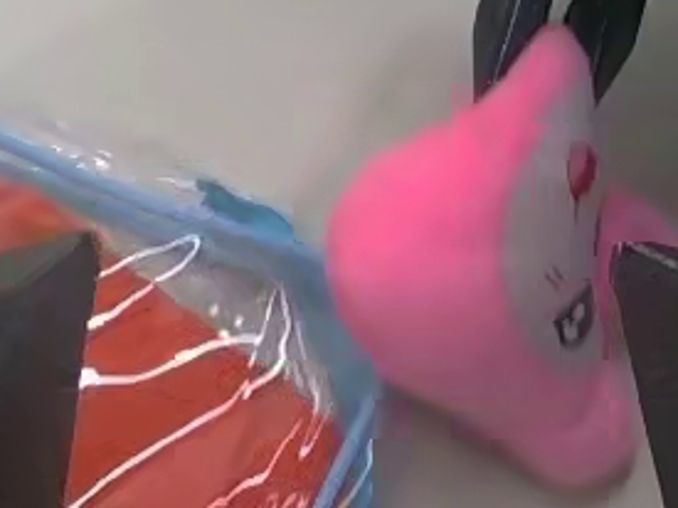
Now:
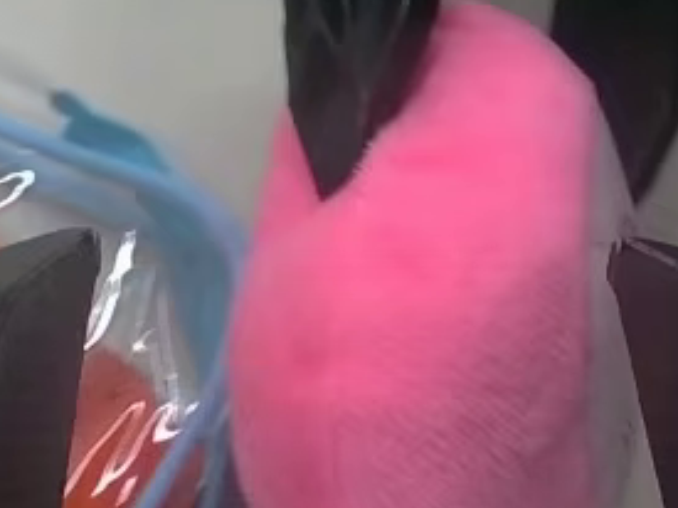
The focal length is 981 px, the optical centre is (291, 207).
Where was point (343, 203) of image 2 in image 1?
moved
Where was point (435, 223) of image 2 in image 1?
moved
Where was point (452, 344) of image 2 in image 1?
moved
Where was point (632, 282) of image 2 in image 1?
on the gripper
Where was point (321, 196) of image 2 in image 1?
moved
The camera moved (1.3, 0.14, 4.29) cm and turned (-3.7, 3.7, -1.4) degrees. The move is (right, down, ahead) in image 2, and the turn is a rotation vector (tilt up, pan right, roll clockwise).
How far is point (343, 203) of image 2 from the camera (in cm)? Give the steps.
Match in image 1: it moved, so can't triangulate
Depth ~ 13.0 cm
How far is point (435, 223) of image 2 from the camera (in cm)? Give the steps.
Match in image 1: it moved, so can't triangulate
Depth ~ 12.0 cm
